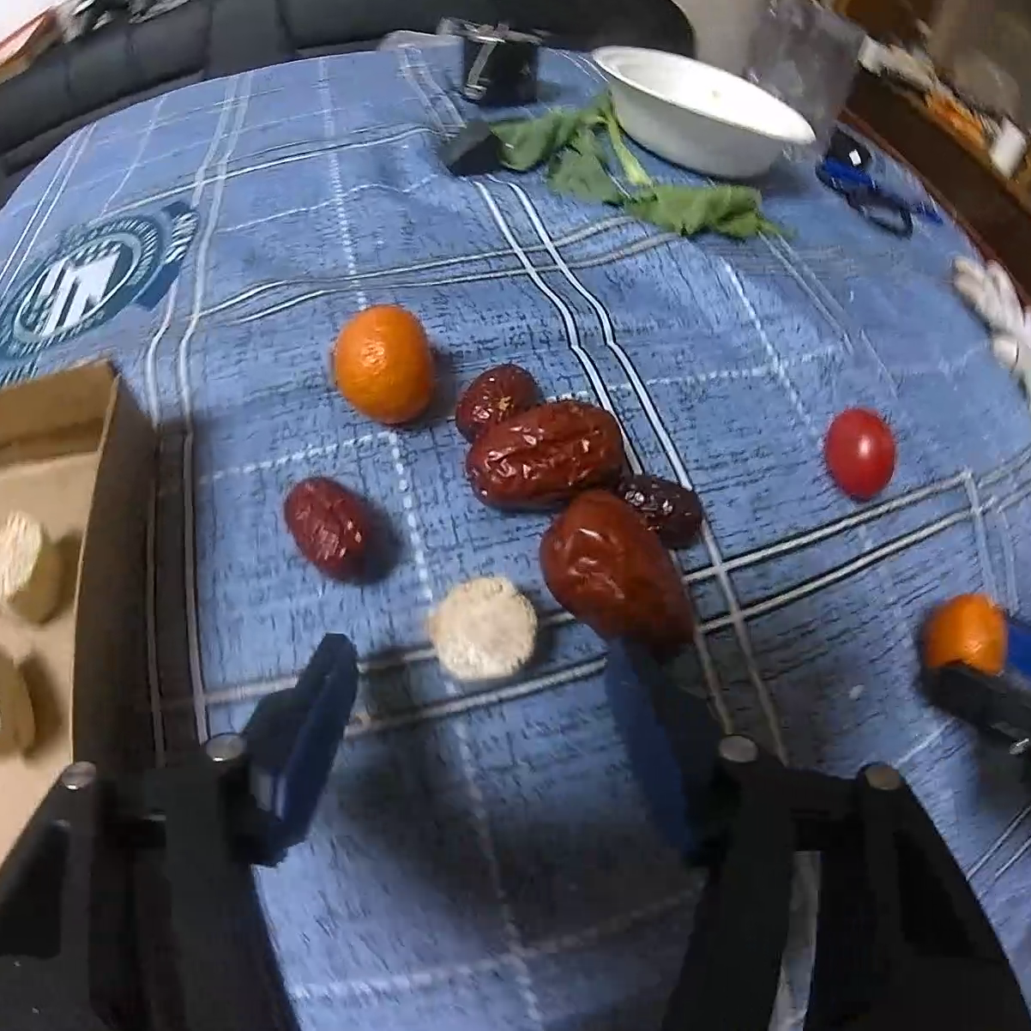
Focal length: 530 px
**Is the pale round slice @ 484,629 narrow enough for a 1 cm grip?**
No.

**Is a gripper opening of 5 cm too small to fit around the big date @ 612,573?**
No.

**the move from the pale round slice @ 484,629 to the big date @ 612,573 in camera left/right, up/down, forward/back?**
Right 3 cm, up 1 cm, back 0 cm.

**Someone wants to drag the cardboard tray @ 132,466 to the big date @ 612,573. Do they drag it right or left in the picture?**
Right.

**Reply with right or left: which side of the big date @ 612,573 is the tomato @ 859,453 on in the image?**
Right.

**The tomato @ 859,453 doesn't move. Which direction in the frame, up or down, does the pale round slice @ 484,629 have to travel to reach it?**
Up.

